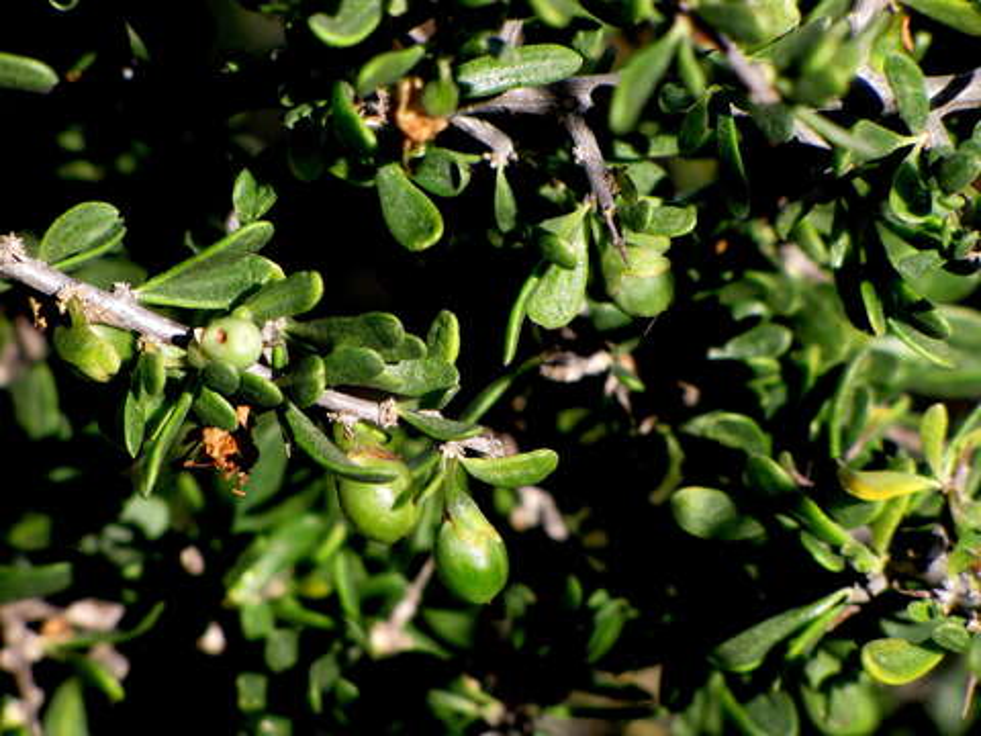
<question>Okay, the twig at (x=401, y=616) versus the unripe green fruit at (x=471, y=553): which one's closer to the camera?</question>
<answer>unripe green fruit</answer>
<question>I'd like the real length of the unripe green fruit at (x=471, y=553), please. In cm, please. Round it. Number only.</question>
<answer>1</answer>
<question>Is the unripe green fruit at (x=471, y=553) small enough across to fit a 1.7 centimetres opening?</question>
<answer>yes</answer>
